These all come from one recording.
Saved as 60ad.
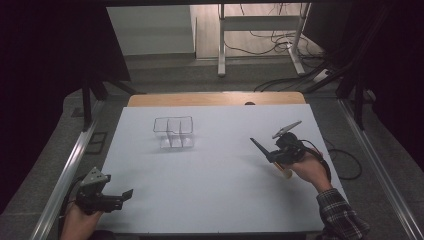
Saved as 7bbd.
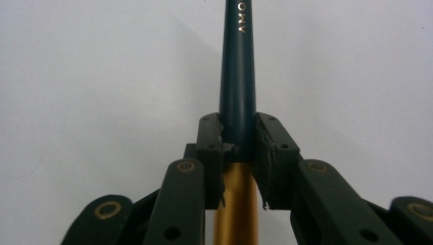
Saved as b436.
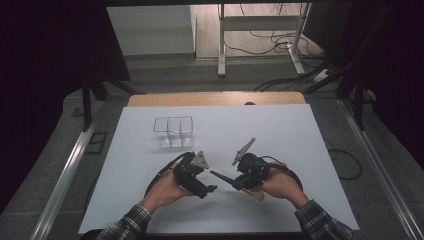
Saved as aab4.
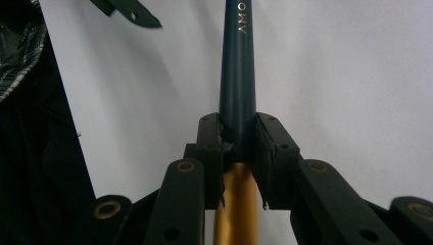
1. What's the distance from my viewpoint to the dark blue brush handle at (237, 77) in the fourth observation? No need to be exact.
9cm.
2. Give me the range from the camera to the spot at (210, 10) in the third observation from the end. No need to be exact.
18cm.
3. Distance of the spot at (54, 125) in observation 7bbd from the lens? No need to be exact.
17cm.
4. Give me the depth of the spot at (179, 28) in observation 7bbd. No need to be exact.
18cm.
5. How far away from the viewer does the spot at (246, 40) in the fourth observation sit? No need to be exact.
9cm.
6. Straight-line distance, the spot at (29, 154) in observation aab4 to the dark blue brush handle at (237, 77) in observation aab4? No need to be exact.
24cm.
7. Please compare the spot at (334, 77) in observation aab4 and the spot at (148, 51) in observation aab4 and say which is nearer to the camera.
The spot at (334, 77) in observation aab4.
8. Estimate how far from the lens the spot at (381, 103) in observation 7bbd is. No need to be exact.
15cm.
